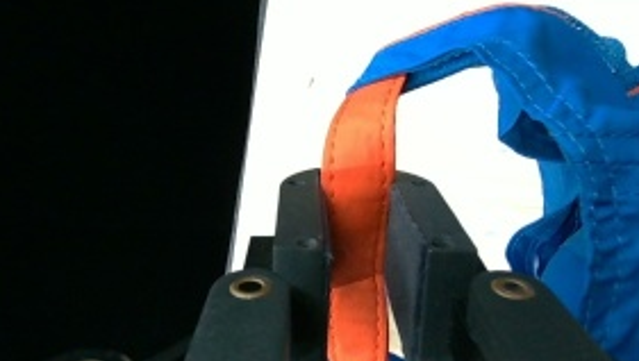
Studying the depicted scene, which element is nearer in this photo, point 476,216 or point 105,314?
point 476,216

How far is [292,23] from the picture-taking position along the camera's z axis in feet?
2.033

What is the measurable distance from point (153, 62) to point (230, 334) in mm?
1126

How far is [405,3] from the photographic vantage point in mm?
494

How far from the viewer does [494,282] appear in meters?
0.074

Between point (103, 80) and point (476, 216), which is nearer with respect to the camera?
point (476, 216)

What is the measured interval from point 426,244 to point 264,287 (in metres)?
0.026

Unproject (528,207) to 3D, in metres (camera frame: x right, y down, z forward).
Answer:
(0.166, 0.022, 0.396)

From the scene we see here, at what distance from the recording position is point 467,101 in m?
0.440

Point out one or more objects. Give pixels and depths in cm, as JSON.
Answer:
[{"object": "orange strap", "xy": [355, 237], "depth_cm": 10.9}]

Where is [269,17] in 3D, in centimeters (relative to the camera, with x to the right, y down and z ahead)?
(-6.6, -21.7, 65.4)

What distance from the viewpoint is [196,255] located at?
1193 millimetres

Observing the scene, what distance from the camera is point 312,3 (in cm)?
59.5

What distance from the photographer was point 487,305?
69 millimetres

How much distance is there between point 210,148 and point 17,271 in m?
0.483

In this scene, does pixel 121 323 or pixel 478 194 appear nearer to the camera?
pixel 478 194

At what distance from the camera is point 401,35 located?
1.626 feet

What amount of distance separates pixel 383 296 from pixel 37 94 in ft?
3.341
